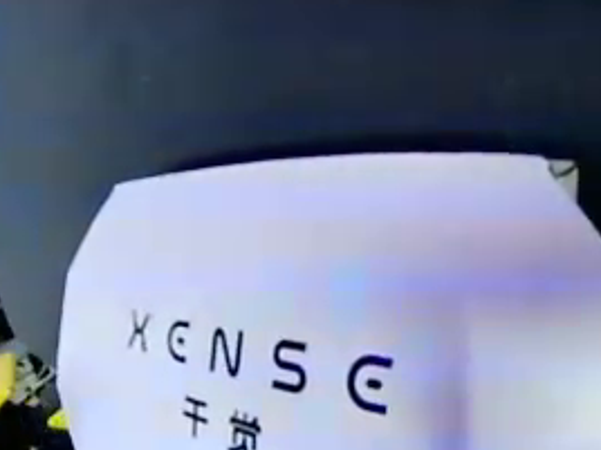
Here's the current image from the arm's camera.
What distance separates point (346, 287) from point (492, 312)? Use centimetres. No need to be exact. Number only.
4
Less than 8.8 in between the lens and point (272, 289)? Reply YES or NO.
YES
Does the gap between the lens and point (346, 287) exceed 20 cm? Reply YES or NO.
NO
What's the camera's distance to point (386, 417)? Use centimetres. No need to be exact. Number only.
11
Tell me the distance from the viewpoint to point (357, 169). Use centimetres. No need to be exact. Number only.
13
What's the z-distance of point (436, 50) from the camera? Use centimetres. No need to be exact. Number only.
15
